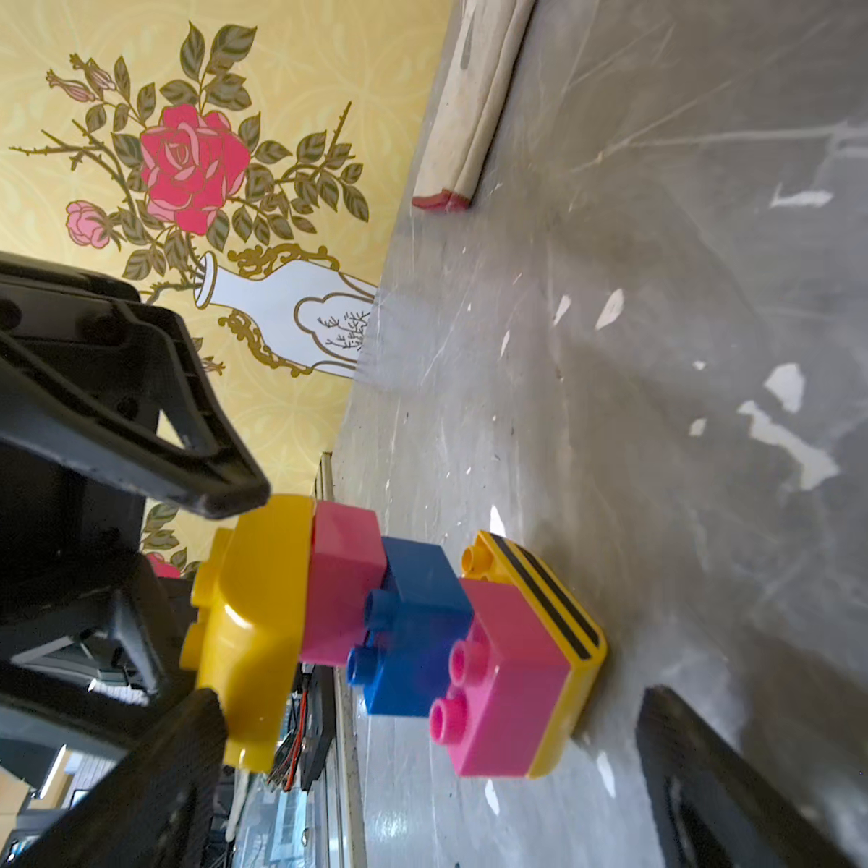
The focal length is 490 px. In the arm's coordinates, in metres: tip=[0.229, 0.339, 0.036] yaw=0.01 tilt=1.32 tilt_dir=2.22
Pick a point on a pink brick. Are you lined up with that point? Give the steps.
Pink brick: pixel (511, 667)
Where the gripper would land if it went straight down: (501, 713)
Offset right in the picture ≈ 0.007 m
Offset up in the picture ≈ 0.008 m
Picture right, in the arm's axes = (cos(yaw), sin(yaw)) = (cos(0.01), sin(0.01)) = (1.000, 0.010)
Picture up, in the arm's axes = (-sin(yaw), cos(yaw)) = (-0.010, 1.000)
Move = offset right · picture right + offset up · picture up = 0.007 · (1.000, 0.010) + 0.008 · (-0.010, 1.000) = (0.007, 0.008) m
New position = tip + move = (0.229, 0.339) + (0.007, 0.008) = (0.236, 0.347) m
Length of the move = √(0.007² + 0.008²) = 0.011 m
Lined up (within 0.02 m)? 0.011 < 0.02, so yes
